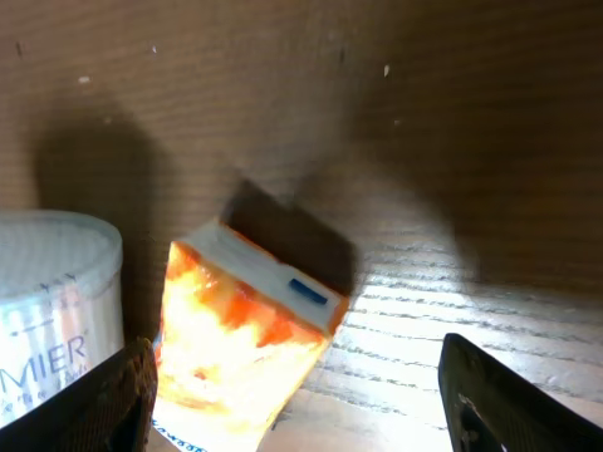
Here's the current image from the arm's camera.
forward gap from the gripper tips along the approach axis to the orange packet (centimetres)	1.6
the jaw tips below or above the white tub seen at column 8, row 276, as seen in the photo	below
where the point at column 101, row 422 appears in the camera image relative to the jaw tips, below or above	below
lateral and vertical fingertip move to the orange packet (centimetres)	1.0 left; 0.4 up
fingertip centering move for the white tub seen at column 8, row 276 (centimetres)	8.2 left; 0.8 up
